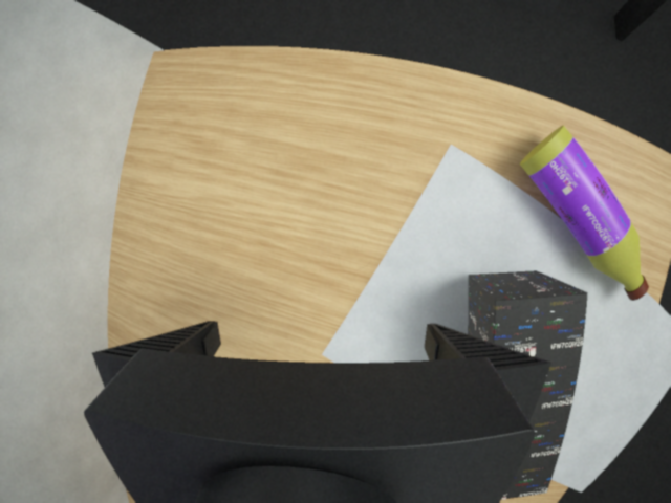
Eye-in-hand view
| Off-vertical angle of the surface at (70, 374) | 0 deg |
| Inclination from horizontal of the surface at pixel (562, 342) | 0 deg |
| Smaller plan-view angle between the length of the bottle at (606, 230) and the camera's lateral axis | 48 deg |
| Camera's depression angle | 76 deg |
